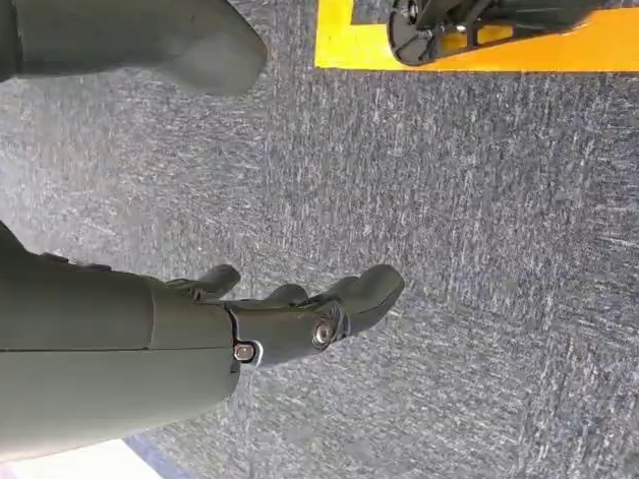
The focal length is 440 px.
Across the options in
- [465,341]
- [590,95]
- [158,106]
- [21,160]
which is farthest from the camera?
[21,160]

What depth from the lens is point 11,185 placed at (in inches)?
62.09

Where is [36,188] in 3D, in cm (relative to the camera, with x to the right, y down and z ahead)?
(-98.8, -17.8, 144.7)

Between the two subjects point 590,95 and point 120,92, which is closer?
point 590,95

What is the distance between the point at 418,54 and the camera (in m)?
0.600

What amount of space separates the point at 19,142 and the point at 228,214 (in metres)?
1.061

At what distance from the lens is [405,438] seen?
2.484 feet

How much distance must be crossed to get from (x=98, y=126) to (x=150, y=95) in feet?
0.841

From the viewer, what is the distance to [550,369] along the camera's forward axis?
1.966ft

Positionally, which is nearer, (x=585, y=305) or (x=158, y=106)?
(x=585, y=305)

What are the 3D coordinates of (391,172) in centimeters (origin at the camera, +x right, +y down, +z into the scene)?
(10.5, -10.0, 66.9)

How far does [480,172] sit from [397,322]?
26.6 centimetres

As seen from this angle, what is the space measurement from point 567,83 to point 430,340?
387 mm

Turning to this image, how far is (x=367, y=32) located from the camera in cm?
64.8

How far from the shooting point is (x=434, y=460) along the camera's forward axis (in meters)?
0.731

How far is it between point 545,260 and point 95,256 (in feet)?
3.921

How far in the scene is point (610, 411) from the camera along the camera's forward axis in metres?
0.570

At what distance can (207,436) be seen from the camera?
1121 millimetres

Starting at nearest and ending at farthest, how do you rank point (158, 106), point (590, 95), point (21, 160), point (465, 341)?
point (590, 95) → point (465, 341) → point (158, 106) → point (21, 160)

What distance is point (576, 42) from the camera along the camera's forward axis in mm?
511

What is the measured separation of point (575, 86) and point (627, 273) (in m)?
0.220

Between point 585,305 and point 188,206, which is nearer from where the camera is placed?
point 585,305

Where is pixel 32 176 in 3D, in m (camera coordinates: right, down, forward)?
(-1.000, -0.220, 1.442)
